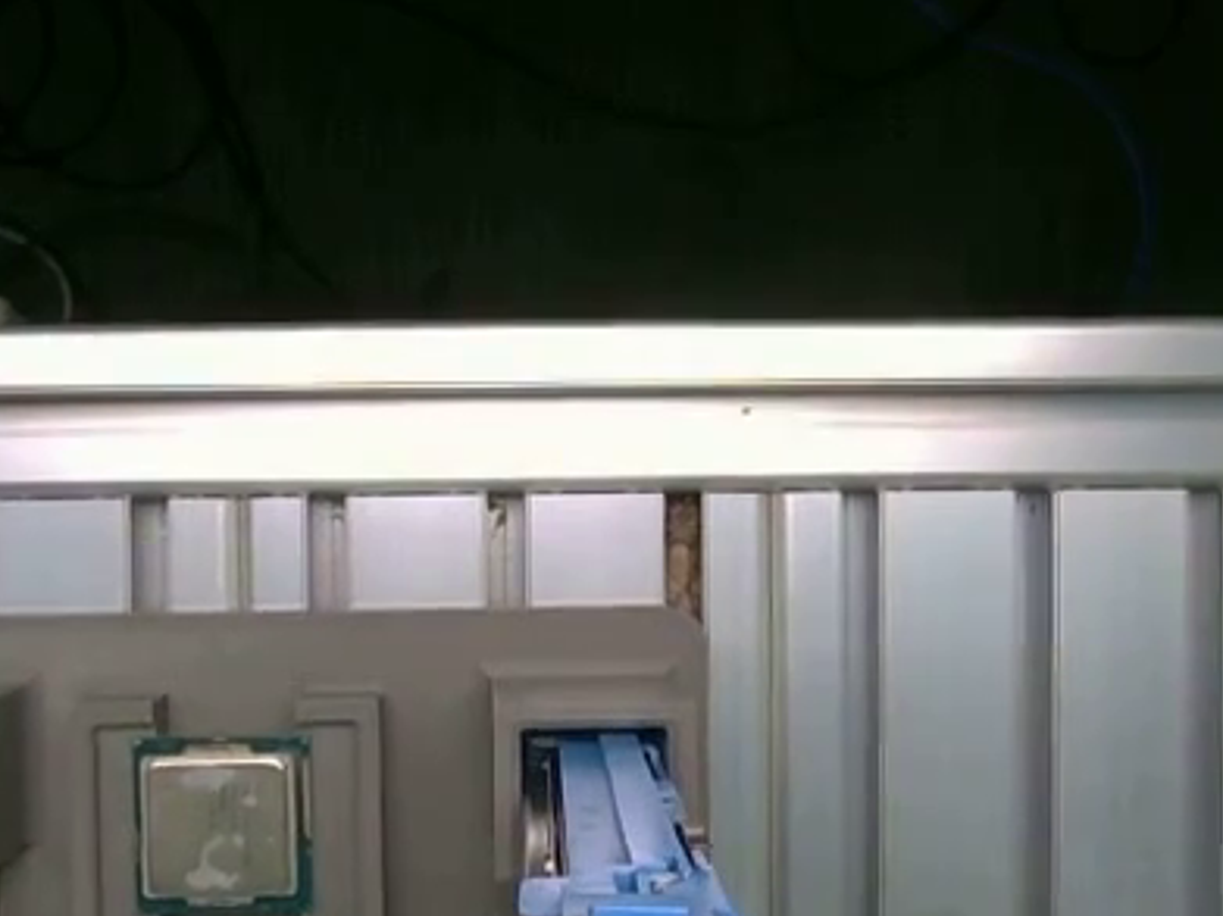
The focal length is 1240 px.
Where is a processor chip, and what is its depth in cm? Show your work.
Pixel: (223, 845)
Endpoints: (219, 740), (224, 909)
Size in pixels = √((224 - 219)² + (909 - 740)²) = 169 px
Physical size ≈ 3.5 cm
Distance from the camera = focal length × physical size / size in pixels = 1240 × 3.5 / 169 = 25.7 cm
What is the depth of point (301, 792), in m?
0.26
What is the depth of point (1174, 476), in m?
0.28
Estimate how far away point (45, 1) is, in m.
1.09
